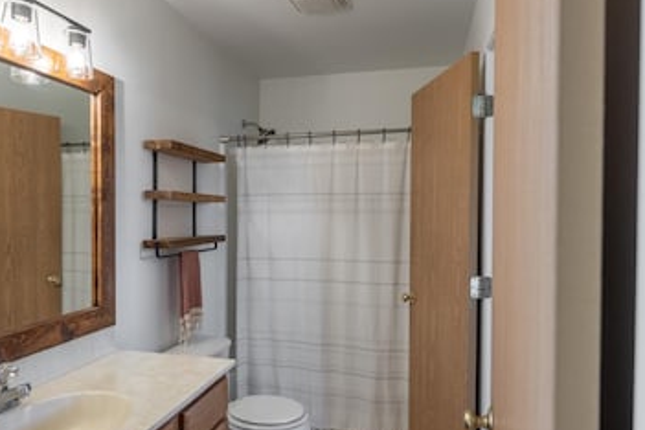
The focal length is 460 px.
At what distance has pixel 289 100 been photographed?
143 inches

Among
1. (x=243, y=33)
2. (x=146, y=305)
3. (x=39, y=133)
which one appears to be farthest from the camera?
(x=243, y=33)

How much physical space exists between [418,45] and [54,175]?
226cm

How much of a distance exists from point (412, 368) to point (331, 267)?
2.43 ft

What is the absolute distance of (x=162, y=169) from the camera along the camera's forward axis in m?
2.29

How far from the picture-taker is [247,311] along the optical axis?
298 centimetres

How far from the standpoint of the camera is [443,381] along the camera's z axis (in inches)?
86.3

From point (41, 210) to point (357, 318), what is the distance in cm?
183

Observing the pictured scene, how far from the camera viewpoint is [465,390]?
1991 mm

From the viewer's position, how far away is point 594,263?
41 centimetres

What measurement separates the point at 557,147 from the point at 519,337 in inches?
11.1

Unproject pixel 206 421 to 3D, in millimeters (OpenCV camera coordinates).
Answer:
(-413, 724, 1632)

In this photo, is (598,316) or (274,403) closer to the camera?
(598,316)

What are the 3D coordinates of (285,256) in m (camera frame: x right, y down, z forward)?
(-0.24, 0.26, 2.94)

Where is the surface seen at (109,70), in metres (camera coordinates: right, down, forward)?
(-0.89, -0.60, 1.87)

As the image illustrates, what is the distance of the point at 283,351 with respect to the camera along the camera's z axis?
115 inches

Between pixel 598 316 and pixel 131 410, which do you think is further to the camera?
pixel 131 410

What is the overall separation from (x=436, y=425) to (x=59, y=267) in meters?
1.83

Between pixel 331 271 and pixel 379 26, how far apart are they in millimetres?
1466

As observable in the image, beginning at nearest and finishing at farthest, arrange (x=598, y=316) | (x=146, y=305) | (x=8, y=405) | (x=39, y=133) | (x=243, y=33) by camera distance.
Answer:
(x=598, y=316) → (x=8, y=405) → (x=39, y=133) → (x=146, y=305) → (x=243, y=33)

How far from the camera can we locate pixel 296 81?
3606 millimetres

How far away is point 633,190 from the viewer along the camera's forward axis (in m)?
0.48

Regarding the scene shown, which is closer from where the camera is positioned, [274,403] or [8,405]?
[8,405]
